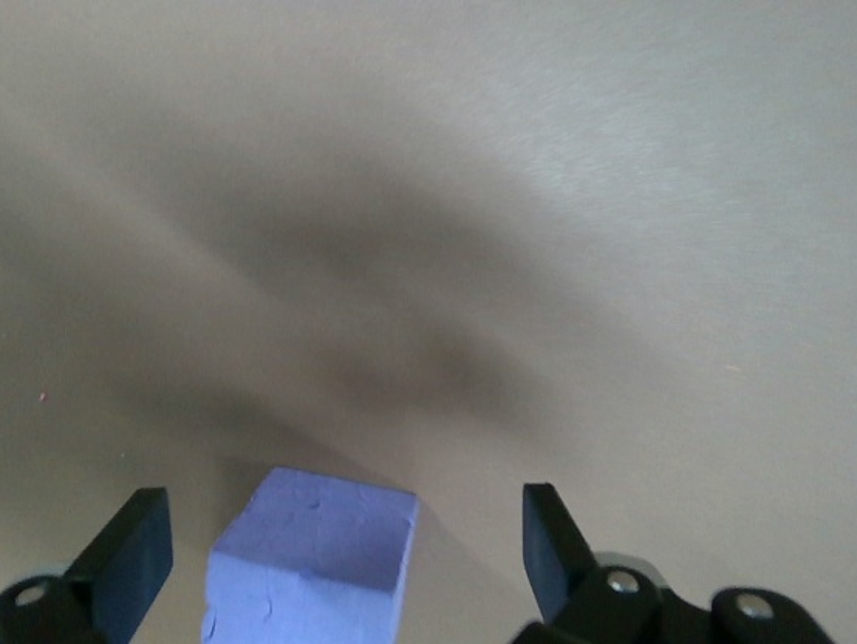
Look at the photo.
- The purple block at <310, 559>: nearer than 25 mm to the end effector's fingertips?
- no
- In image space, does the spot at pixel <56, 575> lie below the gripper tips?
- yes
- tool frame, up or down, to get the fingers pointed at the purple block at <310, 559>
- down
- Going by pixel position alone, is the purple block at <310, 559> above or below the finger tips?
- below
